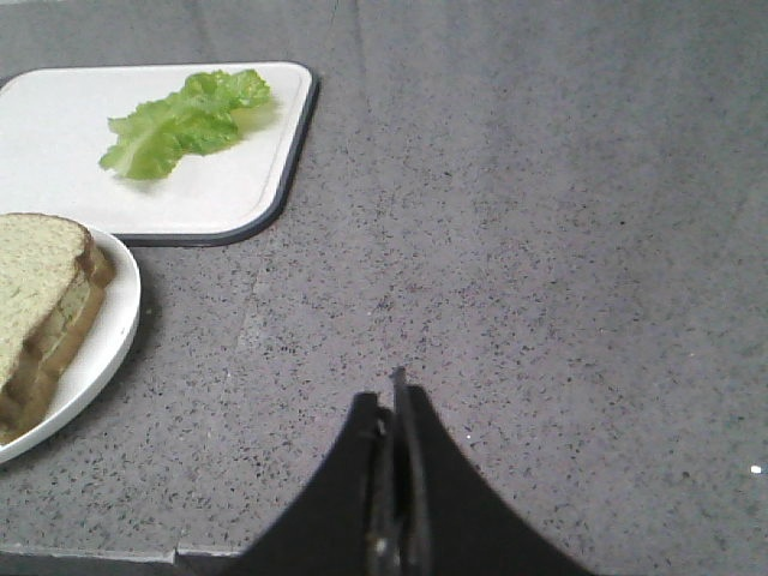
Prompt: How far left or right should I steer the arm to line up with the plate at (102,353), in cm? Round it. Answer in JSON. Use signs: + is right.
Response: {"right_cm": -16}

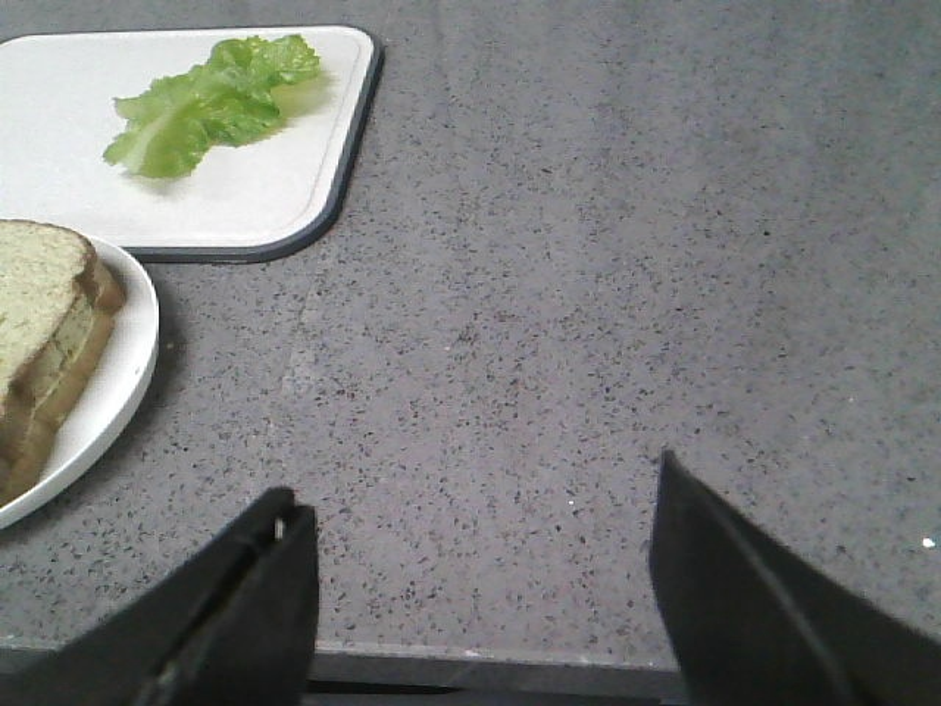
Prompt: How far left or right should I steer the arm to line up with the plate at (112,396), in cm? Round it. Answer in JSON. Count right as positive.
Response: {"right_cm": -17}

